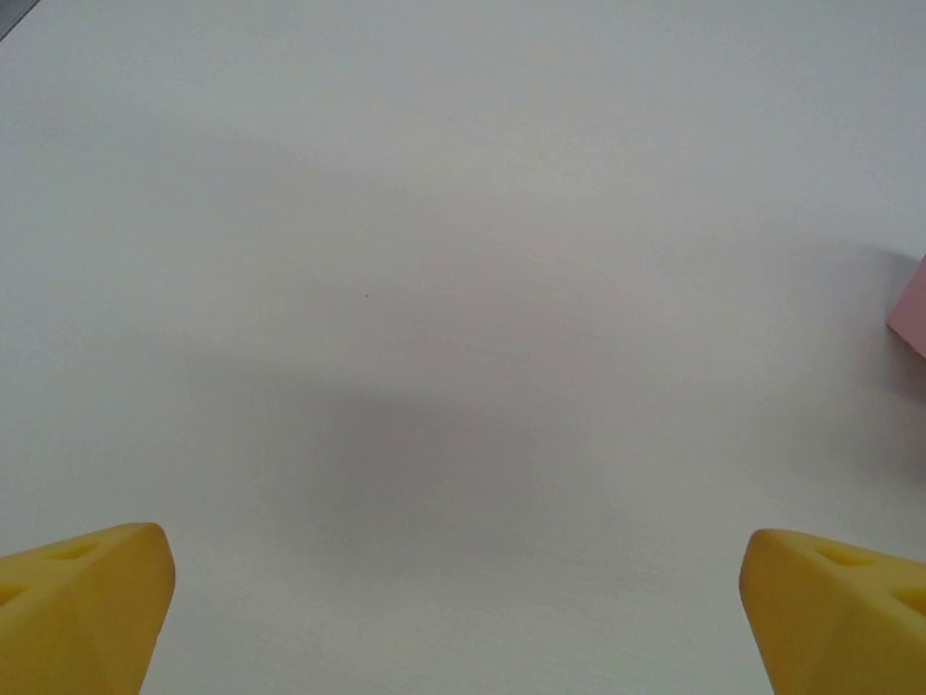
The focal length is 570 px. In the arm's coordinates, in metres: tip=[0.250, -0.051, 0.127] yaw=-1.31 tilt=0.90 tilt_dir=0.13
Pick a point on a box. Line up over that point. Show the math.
Box: at (913, 312)
Spot straight below the gripper: (414, 586)
Error right in the picture ≈ 0.221 m
Error up in the picture ≈ 0.115 m
Picture right, in the arm's axes = (cos(yaw), sin(yaw)) = (cos(-1.31), sin(-1.31)) = (0.258, -0.966)
Picture up, in the arm's axes = (-sin(yaw), cos(yaw)) = (0.966, 0.258)
Move = error right · picture right + error up · picture up = 0.221 · (0.258, -0.966) + 0.115 · (0.966, 0.258) = (0.168, -0.184) m
New position = tip + move = (0.250, -0.051) + (0.168, -0.184) = (0.418, -0.235) m
Length of the move = √(0.168² + (-0.184)²) = 0.249 m
Lined up already (within 0.02 m)? 0.249 ≥ 0.02, so no
